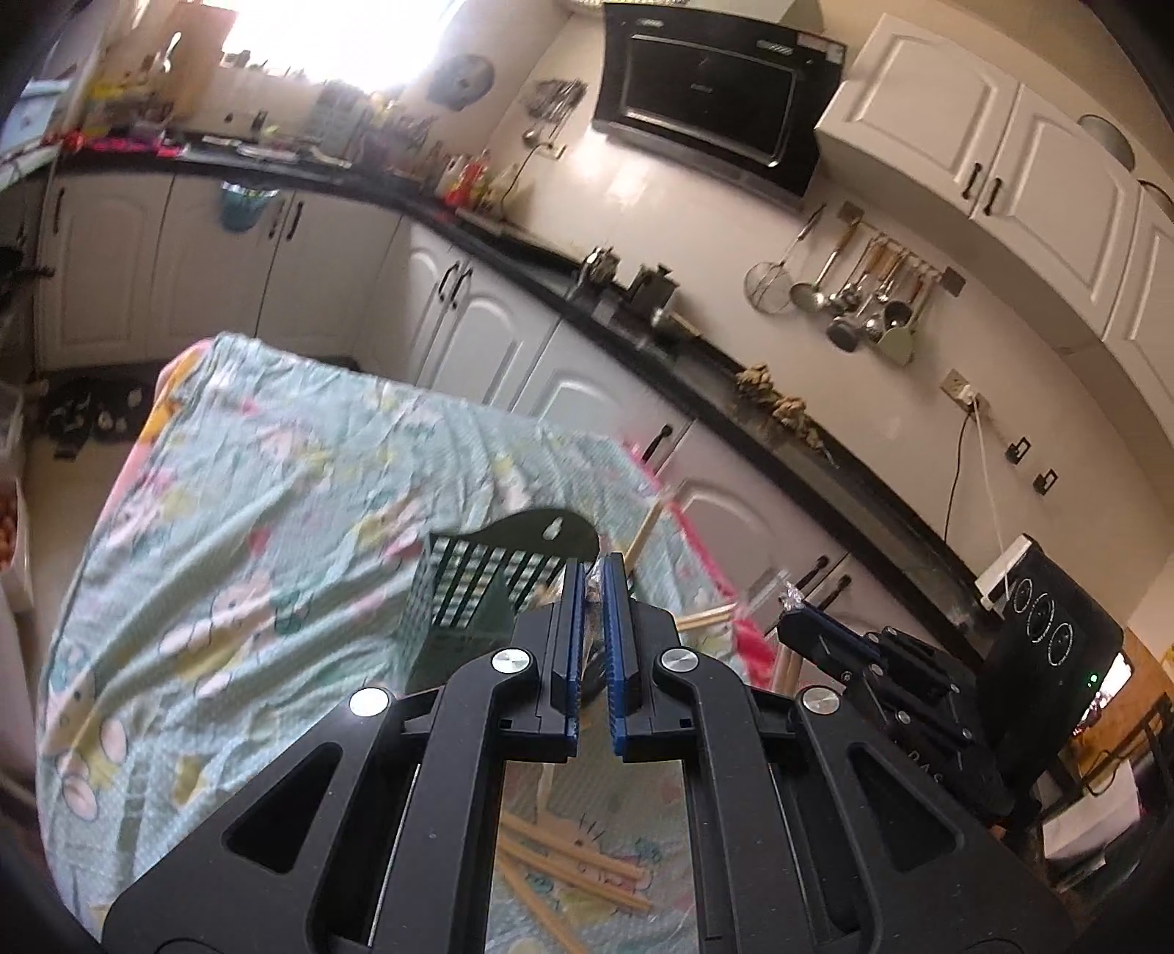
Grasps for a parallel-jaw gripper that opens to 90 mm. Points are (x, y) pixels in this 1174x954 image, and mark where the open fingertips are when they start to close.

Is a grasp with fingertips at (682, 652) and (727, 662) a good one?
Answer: No

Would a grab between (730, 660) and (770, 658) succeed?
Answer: No

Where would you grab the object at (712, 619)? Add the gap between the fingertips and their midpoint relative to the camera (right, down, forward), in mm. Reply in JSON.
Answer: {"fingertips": [[691, 617], [707, 652]], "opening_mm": 32, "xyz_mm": [84, 123, 312]}

